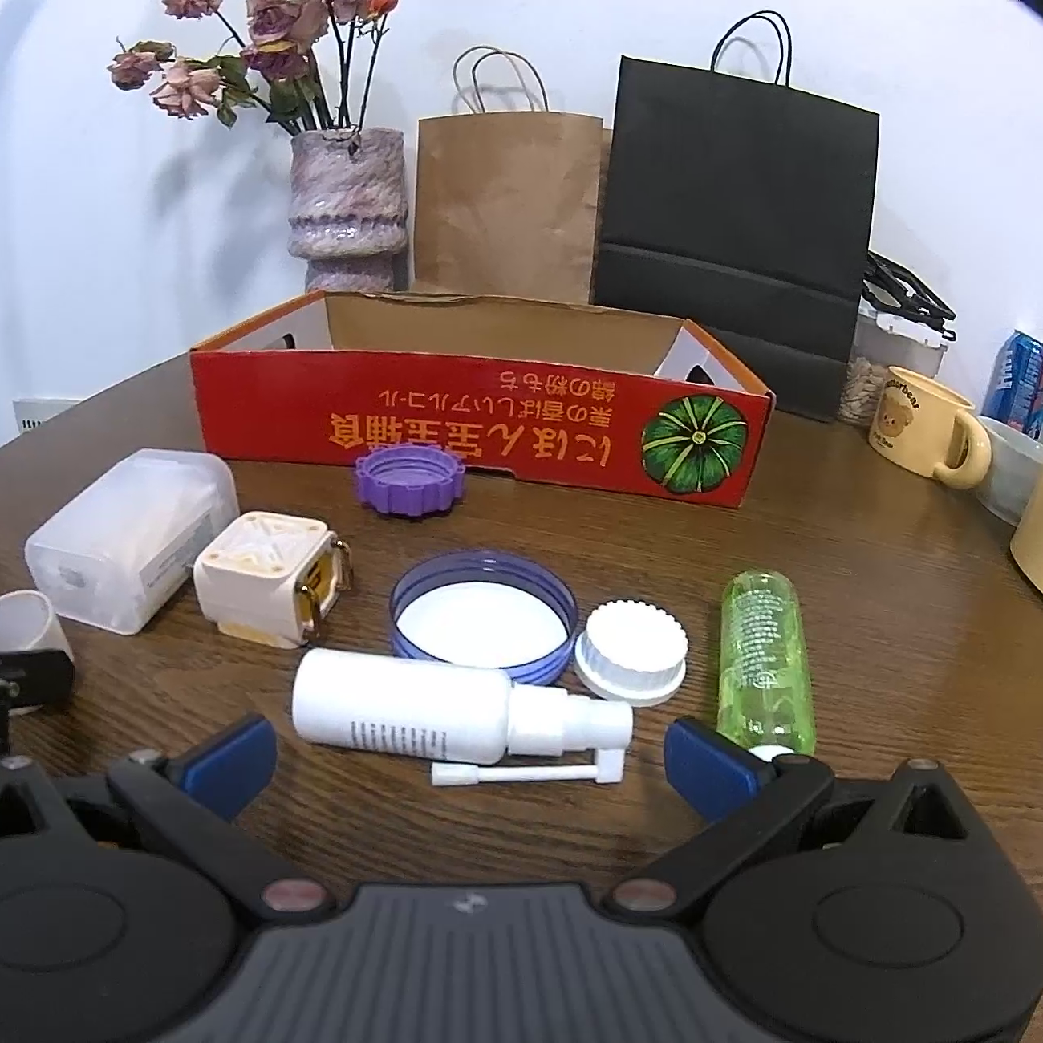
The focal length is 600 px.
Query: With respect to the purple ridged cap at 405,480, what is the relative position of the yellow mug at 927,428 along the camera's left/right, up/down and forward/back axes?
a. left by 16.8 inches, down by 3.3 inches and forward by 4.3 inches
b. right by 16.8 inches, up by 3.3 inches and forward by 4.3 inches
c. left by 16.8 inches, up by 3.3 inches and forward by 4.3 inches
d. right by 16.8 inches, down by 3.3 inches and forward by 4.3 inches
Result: b
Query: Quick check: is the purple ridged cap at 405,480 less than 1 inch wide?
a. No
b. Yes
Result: a
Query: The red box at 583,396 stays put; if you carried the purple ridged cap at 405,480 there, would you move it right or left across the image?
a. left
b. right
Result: b
